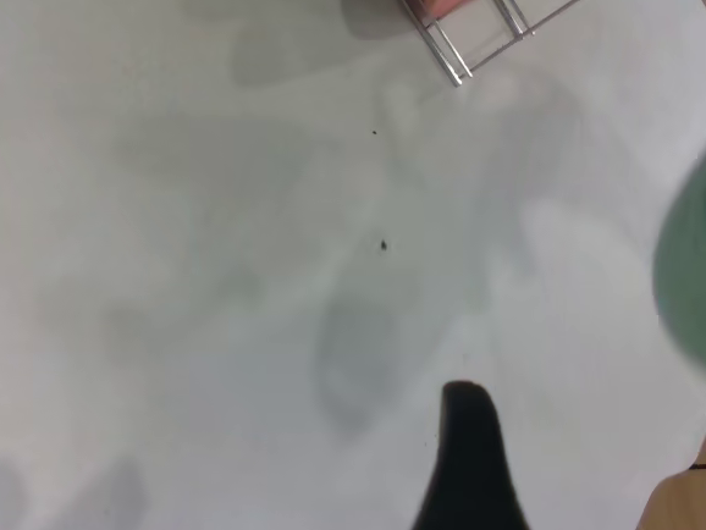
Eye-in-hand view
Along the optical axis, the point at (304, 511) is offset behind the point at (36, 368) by 2.0 inches.
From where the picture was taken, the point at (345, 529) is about 13.3 inches away.
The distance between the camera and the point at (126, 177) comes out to 12.6 inches.
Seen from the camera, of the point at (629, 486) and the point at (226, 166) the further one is the point at (629, 486).
